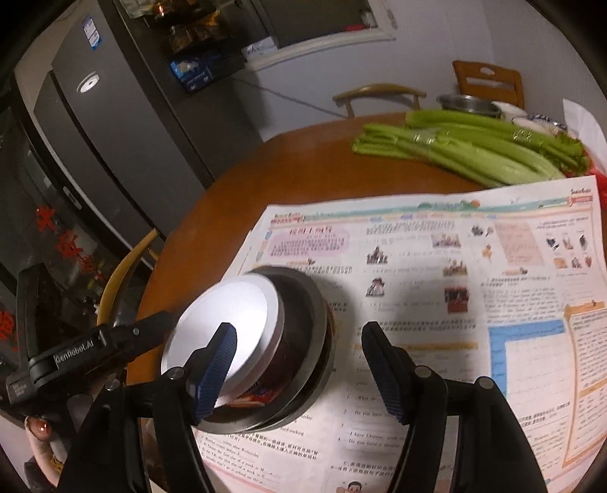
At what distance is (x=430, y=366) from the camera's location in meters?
0.158

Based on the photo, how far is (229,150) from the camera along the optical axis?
3.254 ft

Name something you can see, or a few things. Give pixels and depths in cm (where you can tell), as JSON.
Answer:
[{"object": "steel bowl", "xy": [467, 102], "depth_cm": 35.2}, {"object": "dark bowl", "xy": [307, 322]}, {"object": "newspaper", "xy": [436, 284], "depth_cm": 20.0}, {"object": "grey fridge", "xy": [114, 114]}, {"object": "silver plate", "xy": [235, 315]}]

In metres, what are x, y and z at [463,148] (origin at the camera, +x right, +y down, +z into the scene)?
(0.236, -0.170, 0.247)

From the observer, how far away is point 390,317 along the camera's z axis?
199 mm

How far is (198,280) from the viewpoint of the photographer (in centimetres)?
32.3

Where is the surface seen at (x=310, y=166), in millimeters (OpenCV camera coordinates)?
(17, -192, 427)

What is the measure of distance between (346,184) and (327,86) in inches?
41.22

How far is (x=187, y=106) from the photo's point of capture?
27.25 inches

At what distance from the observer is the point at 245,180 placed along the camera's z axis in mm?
487

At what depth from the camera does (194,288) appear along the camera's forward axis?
31.7 centimetres

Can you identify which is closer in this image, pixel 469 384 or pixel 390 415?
pixel 469 384

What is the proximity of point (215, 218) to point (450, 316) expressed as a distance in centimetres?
41.5

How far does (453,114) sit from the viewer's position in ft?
1.009

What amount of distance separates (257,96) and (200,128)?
505 mm

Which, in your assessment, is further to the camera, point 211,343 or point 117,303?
point 117,303

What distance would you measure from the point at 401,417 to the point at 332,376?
5.13 inches

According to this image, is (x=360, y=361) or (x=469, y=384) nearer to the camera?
(x=469, y=384)
